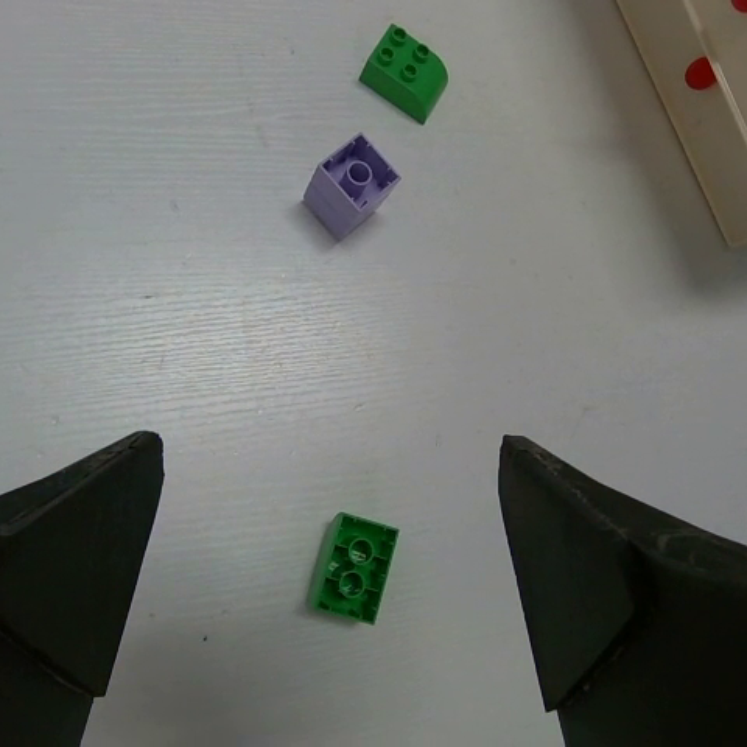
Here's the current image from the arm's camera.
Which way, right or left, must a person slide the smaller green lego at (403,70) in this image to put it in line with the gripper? left
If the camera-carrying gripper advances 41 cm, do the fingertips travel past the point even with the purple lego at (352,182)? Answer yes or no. yes
